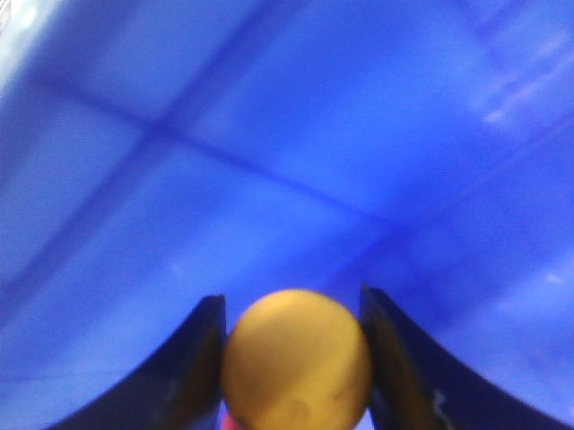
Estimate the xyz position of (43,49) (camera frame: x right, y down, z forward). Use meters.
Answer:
(-0.045, -0.029, 0.084)

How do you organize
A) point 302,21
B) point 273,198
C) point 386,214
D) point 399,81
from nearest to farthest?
1. point 302,21
2. point 399,81
3. point 273,198
4. point 386,214

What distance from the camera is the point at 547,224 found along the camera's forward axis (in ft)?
0.542

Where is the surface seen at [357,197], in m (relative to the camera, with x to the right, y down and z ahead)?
(0.027, -0.003, 0.160)

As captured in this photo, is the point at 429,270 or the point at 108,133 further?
the point at 429,270

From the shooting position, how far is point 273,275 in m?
0.189

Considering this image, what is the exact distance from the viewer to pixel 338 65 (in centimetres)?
10.8

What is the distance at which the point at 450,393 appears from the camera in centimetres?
6.9

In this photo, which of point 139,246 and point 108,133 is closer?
point 108,133

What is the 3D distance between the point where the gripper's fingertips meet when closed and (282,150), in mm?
48

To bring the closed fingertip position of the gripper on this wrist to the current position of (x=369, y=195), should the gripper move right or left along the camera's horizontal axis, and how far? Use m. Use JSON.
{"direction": "right", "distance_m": 0.028}

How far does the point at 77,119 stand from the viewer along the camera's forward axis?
0.095 metres

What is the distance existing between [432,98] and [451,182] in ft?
0.182

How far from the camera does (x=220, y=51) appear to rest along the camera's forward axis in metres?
0.094

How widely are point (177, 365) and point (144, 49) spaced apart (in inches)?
2.40

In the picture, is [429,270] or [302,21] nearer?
[302,21]

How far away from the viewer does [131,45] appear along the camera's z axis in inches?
3.41

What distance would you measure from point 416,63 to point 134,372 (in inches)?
3.88

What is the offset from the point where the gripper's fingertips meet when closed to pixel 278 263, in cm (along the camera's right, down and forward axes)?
(-0.5, -0.8, 6.4)

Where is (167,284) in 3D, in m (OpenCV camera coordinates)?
(-0.043, 0.030, 0.164)

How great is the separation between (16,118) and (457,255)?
160 mm

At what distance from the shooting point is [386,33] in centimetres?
10.6

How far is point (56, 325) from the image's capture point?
16.0 cm

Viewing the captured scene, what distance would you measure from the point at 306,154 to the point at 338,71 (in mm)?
29

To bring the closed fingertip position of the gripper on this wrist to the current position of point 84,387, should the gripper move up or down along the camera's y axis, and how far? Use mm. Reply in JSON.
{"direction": "down", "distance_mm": 57}

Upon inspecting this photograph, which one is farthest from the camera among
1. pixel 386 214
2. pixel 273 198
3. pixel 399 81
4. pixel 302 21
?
pixel 386 214

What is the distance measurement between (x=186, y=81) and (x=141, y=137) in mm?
19
